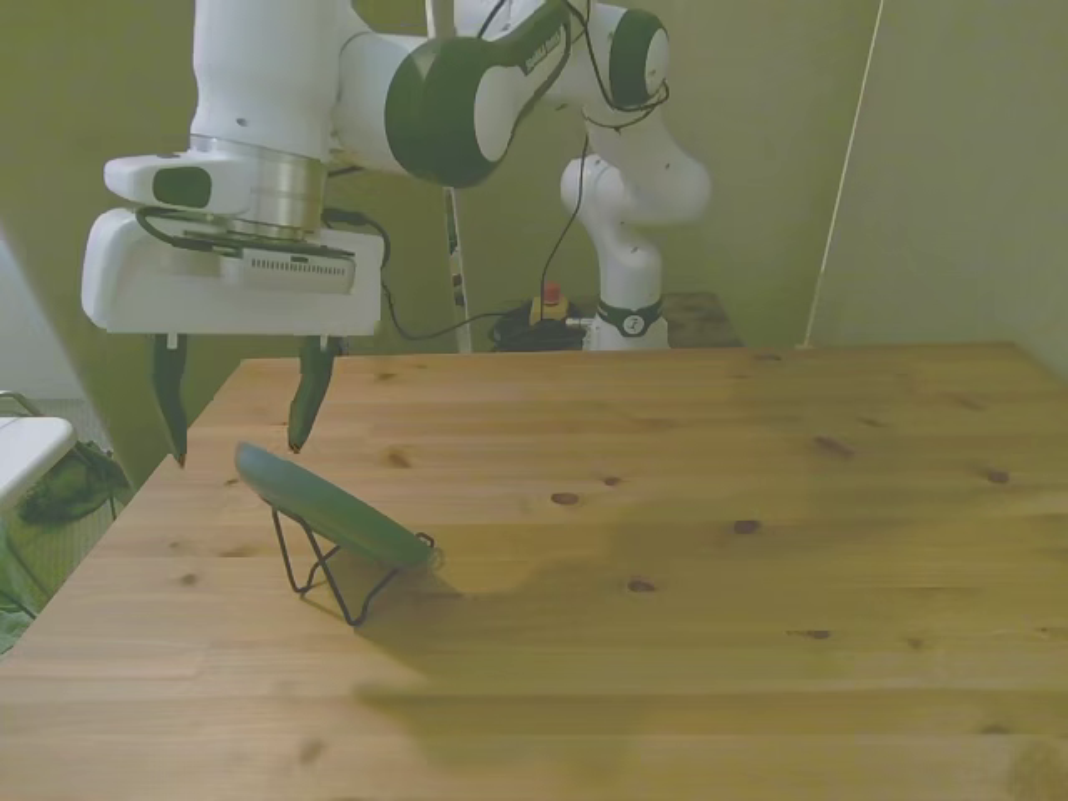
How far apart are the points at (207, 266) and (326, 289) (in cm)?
8.4
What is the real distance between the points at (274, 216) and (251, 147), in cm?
4.2
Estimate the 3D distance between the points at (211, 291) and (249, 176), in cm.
8.1
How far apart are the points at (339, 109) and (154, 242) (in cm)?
15.5
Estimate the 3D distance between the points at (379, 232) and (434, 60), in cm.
14.5
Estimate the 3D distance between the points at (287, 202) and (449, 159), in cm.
11.1
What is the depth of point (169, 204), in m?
0.385
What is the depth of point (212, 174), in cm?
39.4
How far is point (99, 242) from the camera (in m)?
0.378
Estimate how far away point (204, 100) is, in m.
0.402
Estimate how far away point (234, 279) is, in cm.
43.8
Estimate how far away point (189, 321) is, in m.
0.427
